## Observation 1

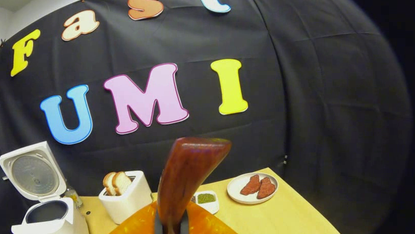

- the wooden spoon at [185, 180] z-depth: 8.0 cm.
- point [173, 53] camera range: 70.0 cm.
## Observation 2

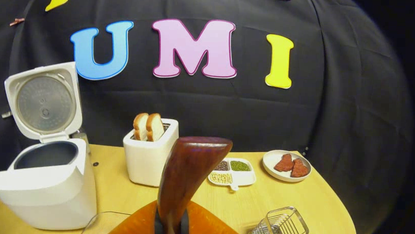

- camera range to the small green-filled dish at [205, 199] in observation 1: 53.8 cm.
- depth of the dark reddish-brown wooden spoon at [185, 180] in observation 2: 7.9 cm.
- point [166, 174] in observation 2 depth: 8.0 cm.
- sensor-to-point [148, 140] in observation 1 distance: 70.1 cm.
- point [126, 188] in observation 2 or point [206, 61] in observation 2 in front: Point [126, 188] in observation 2.
